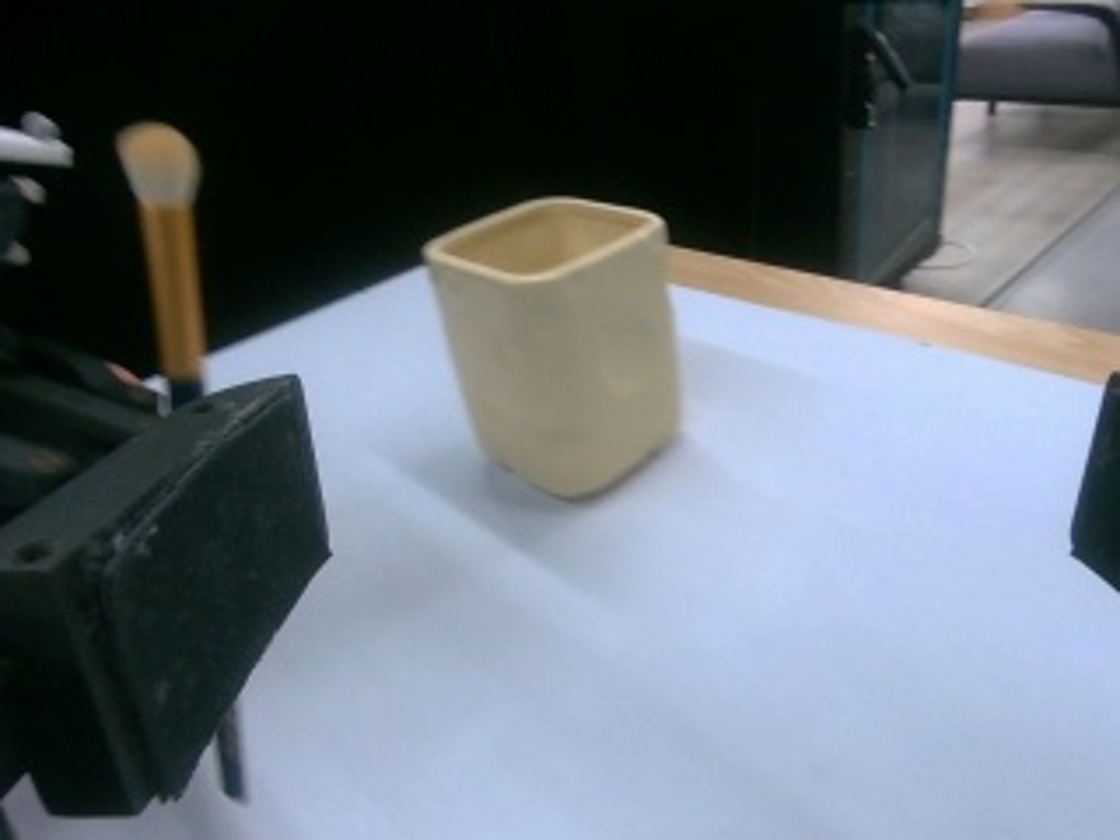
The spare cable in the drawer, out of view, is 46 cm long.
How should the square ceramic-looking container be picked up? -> Grip it gently but firmly by its opposite sides and keep it upright, since it may be breakable.
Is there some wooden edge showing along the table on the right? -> Yes, a strip of light wood shows along the table's edge.
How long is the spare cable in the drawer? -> The spare cable is 46 cm long.
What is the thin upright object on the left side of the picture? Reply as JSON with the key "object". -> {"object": "brush"}
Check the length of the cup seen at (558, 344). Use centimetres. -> 13.8 cm
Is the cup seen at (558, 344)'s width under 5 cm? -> no
